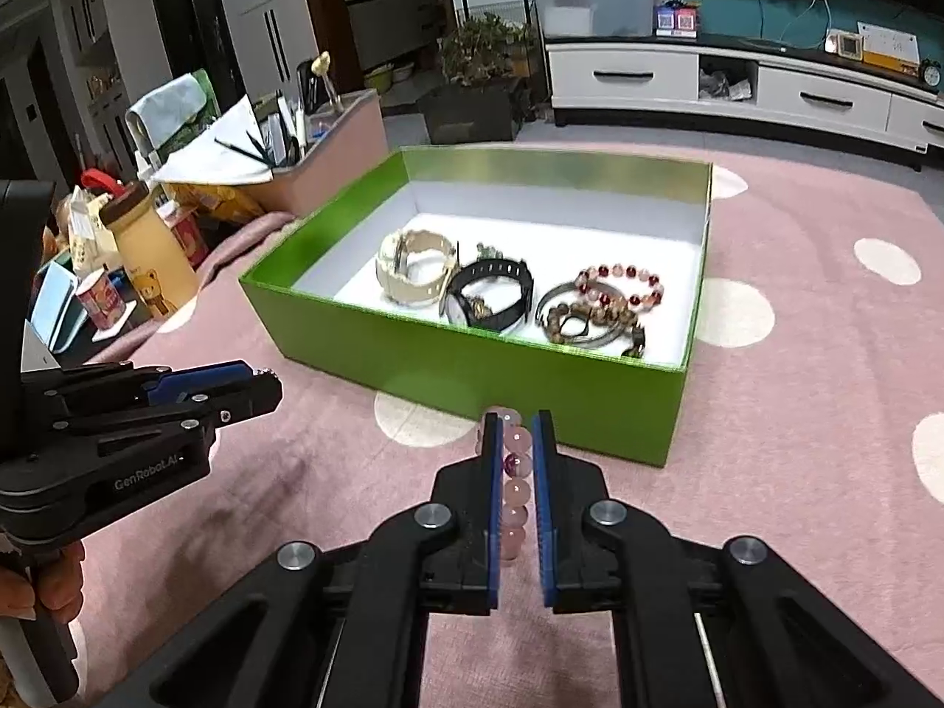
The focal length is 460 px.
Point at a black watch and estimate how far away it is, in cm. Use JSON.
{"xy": [471, 308], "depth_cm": 27.5}
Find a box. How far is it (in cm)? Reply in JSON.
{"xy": [565, 212], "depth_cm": 37.2}
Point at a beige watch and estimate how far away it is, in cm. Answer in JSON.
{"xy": [397, 245], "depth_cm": 32.5}
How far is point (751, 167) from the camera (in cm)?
43.6
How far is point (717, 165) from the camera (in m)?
0.45
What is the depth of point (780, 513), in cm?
17.7
